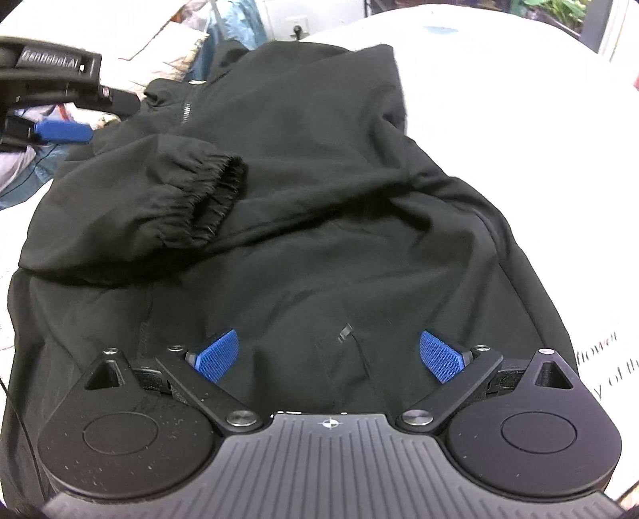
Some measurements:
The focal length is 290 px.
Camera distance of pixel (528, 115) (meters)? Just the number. 0.230
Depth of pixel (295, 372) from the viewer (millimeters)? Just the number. 178
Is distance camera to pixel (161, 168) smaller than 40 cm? yes
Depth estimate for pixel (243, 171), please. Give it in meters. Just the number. 0.250
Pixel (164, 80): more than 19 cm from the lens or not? yes
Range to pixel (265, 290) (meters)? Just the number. 0.215
